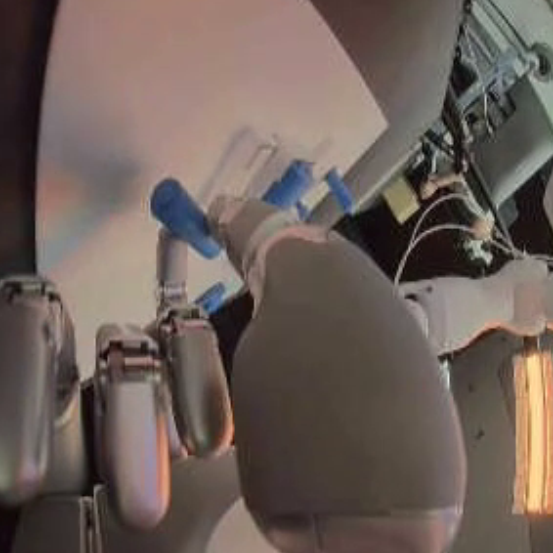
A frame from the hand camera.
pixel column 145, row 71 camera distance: 7.7 cm
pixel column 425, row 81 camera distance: 30.1 cm
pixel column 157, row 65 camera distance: 7.9 cm
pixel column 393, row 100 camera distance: 28.1 cm
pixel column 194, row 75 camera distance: 9.4 cm
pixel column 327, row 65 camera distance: 14.8 cm
